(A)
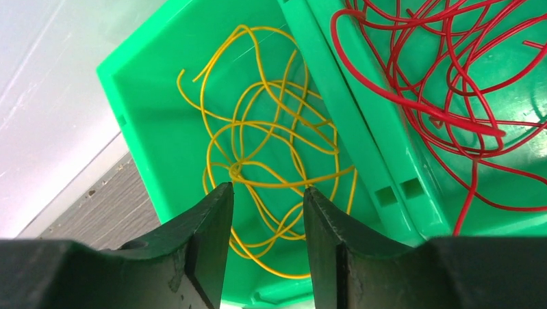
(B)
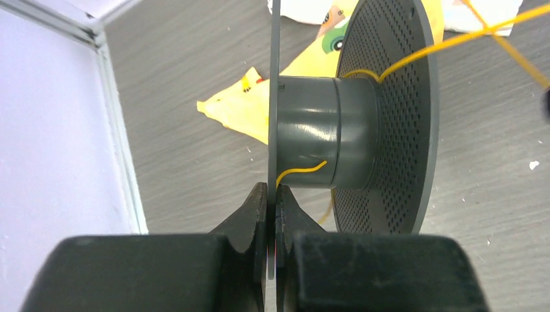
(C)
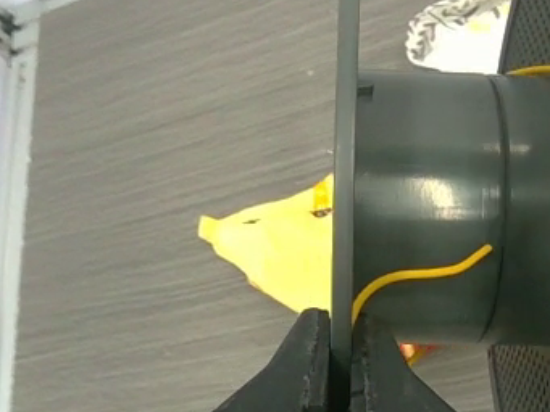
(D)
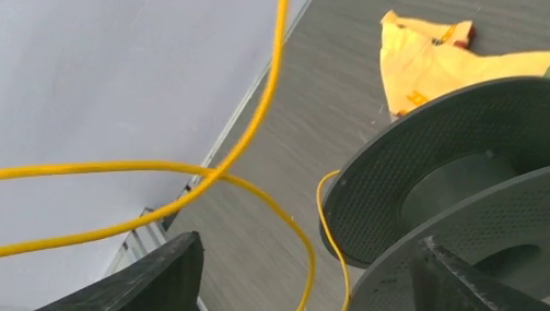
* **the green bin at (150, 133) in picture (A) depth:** 7 in
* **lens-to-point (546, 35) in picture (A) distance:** 6 in
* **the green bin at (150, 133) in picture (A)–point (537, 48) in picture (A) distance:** 8 in
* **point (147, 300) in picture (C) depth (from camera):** 21 in
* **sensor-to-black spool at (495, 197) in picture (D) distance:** 8 in
